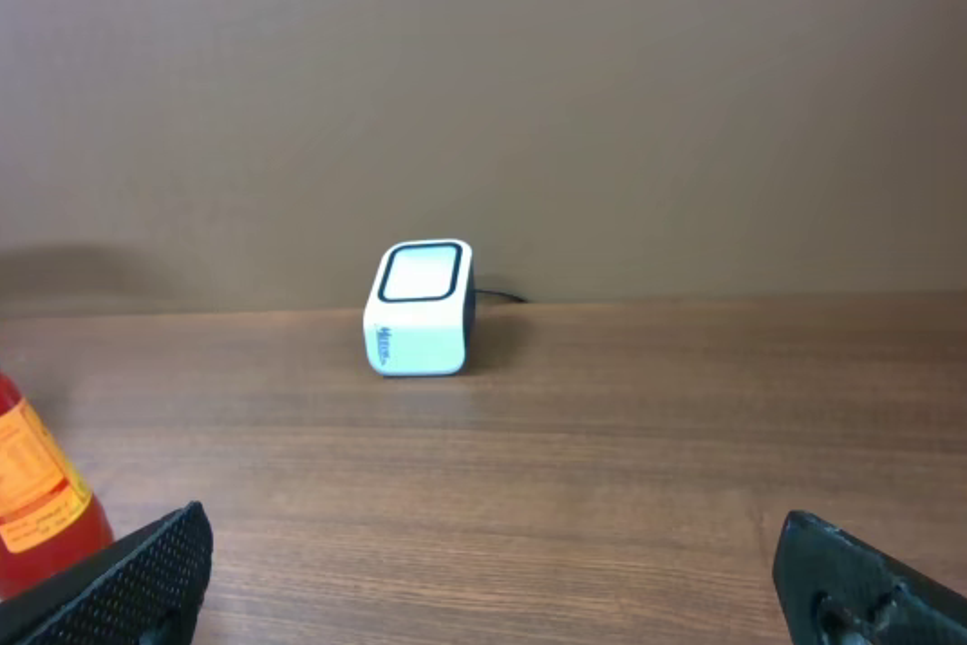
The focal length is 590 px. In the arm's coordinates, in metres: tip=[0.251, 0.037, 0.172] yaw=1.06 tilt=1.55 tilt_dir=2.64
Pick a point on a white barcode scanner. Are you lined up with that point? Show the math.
White barcode scanner: at (420, 306)
Going straight down, the gripper lands: below the picture
Error right in the picture ≈ -0.080 m
Error up in the picture ≈ 0.394 m
Picture right, in the arm's axes = (cos(yaw), sin(yaw)) = (cos(1.06), sin(1.06)) = (0.489, 0.872)
Picture up, in the arm's axes = (-sin(yaw), cos(yaw)) = (-0.872, 0.489)
Move = error right × picture right + error up × picture up = -0.080 × (0.489, 0.872) + 0.394 × (-0.872, 0.489) = (-0.383, 0.123) m
Goal = tip + move = (0.251, 0.037) + (-0.383, 0.123) = (-0.132, 0.160) m
Length of the move = √((-0.383)² + 0.123²) = 0.402 m
Lined up (within 0.02 m)? 0.402 ≥ 0.02, so no
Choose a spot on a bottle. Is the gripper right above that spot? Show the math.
Bottle: at (22, 508)
Going straight down, the gripper lands: below the picture
Error right in the picture ≈ -0.258 m
Error up in the picture ≈ 0.156 m
Picture right, in the arm's axes = (cos(yaw), sin(yaw)) = (cos(1.06), sin(1.06)) = (0.489, 0.872)
Picture up, in the arm's axes = (-sin(yaw), cos(yaw)) = (-0.872, 0.489)
Move = error right × picture right + error up × picture up = -0.258 × (0.489, 0.872) + 0.156 × (-0.872, 0.489) = (-0.262, -0.149) m
Goal = tip + move = (0.251, 0.037) + (-0.262, -0.149) = (-0.011, -0.112) m
Length of the move = √((-0.262)² + (-0.149)²) = 0.301 m
Lined up (within 0.02 m)? 0.301 ≥ 0.02, so no
